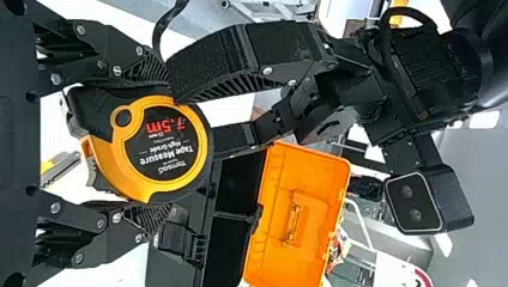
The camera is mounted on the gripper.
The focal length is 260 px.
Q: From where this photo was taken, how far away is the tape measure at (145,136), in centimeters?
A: 16.3
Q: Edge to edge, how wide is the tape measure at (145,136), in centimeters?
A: 8.1
